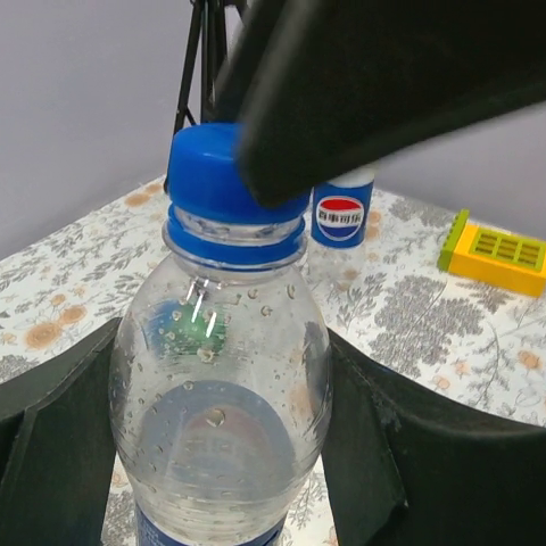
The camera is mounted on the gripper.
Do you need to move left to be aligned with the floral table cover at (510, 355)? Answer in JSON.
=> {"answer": false}
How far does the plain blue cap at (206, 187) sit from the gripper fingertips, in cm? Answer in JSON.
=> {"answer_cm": 7.6}
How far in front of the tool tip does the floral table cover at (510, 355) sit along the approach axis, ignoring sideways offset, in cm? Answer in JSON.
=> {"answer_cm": 14.0}
